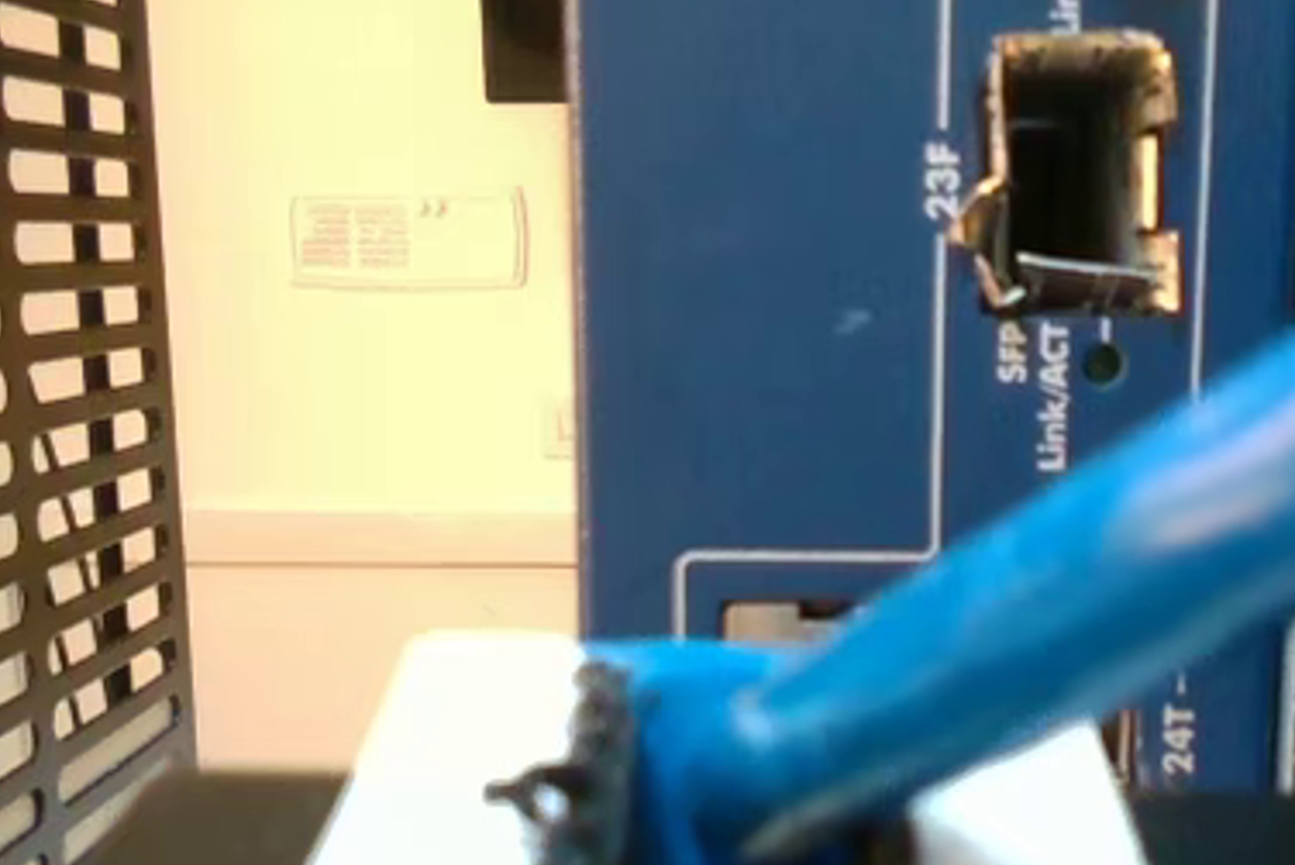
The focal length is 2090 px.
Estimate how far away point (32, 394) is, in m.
0.451
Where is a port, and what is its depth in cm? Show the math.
Pixel: (1059, 225)
Edges: (1065, 36), (1065, 308)
Apparent span = 308 - 36 = 272 px
Physical span ~ 1.6 cm
Depth = focal length * physical span / apparent span = 2090 * 1.6 / 272 = 12.3 cm
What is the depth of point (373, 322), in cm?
270.6
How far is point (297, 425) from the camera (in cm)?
274.1
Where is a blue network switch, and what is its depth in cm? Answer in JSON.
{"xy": [814, 408], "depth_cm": 13.2}
